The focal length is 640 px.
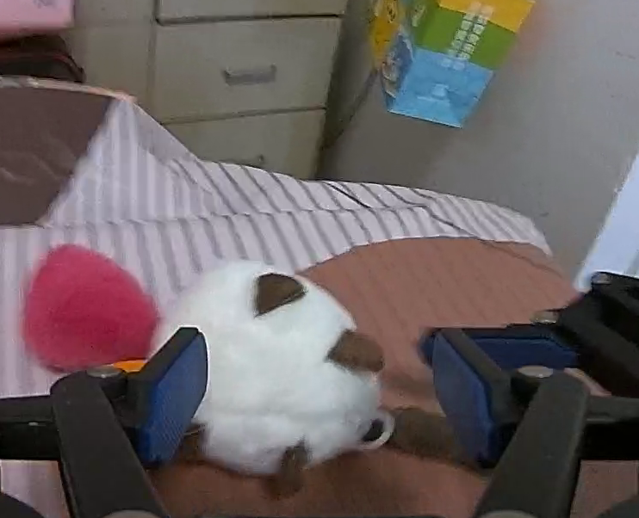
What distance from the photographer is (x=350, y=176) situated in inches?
46.28

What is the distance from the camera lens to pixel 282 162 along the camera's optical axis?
4.035 ft

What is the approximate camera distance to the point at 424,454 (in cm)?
24.6

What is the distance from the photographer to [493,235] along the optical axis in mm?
392

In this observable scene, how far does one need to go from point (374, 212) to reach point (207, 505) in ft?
0.686

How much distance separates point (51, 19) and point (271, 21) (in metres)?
0.429

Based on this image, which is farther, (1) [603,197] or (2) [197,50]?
(2) [197,50]

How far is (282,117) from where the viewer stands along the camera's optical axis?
1.164m

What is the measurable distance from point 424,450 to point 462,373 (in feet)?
0.418

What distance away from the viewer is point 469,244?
37.5cm

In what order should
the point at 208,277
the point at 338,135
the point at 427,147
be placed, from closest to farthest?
1. the point at 208,277
2. the point at 427,147
3. the point at 338,135

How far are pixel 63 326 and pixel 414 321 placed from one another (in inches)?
6.62

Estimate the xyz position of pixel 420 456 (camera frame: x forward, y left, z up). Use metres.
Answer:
(0.249, -0.040, -0.080)

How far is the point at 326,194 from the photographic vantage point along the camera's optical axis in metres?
0.417

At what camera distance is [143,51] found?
945mm

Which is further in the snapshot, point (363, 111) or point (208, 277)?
point (363, 111)

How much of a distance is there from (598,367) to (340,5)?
3.253 ft

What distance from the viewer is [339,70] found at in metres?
1.159

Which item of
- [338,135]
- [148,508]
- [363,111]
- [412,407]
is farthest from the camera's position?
[338,135]

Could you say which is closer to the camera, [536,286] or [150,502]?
[150,502]

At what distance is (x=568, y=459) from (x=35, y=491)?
0.192 m

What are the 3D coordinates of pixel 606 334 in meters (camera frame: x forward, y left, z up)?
(0.195, -0.094, -0.026)

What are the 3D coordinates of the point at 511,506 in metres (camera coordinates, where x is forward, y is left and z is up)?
(0.065, -0.021, -0.028)
